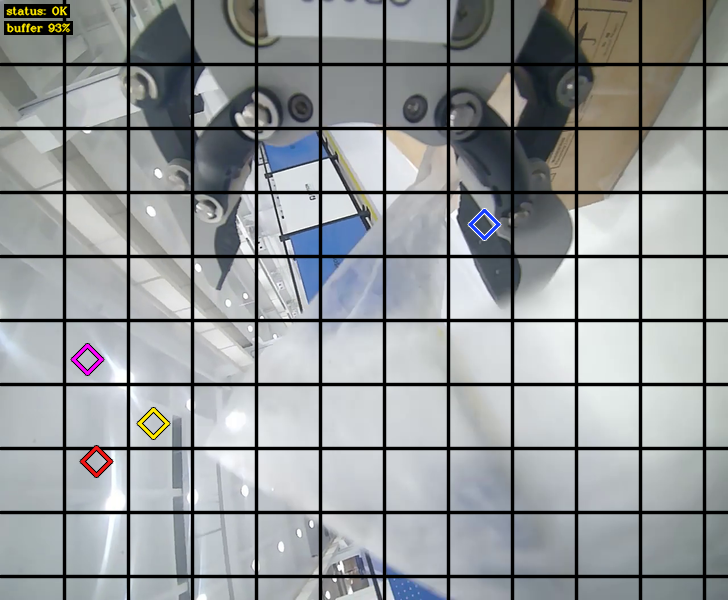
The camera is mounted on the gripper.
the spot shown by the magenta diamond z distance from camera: 393 cm
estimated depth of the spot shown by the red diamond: 360 cm
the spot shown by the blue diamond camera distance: 9 cm
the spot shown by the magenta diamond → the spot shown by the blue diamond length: 577 cm
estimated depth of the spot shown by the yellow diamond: 483 cm
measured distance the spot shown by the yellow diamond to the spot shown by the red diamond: 123 cm
